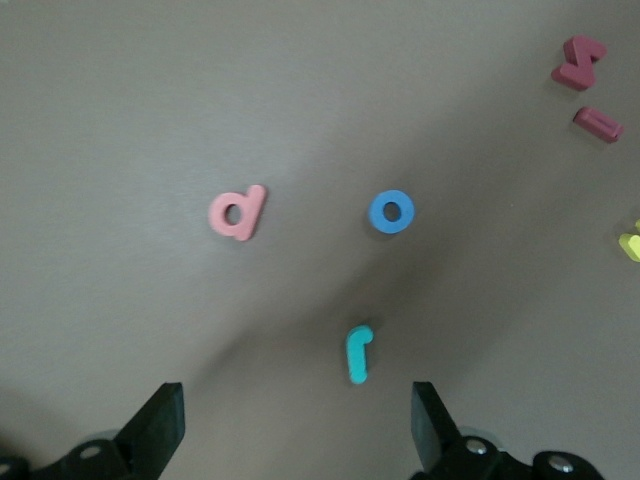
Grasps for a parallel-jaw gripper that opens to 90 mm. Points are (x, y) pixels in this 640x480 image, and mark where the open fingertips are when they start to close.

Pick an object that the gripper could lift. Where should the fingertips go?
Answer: [[197, 194], [277, 222]]

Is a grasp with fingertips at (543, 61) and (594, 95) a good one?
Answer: Yes

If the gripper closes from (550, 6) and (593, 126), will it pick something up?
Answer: No

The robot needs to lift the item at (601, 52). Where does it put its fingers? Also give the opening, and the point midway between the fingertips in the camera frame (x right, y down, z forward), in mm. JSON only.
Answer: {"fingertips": [[556, 104], [597, 21]], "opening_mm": 52, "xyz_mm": [149, -106, 226]}

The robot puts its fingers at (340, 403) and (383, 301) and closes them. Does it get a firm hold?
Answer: Yes

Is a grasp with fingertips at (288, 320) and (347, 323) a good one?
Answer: No

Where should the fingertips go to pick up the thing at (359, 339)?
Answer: [[326, 348], [384, 354]]

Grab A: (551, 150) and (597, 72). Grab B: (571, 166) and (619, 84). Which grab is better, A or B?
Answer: B

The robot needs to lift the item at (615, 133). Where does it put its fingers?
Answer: [[581, 149], [608, 101]]

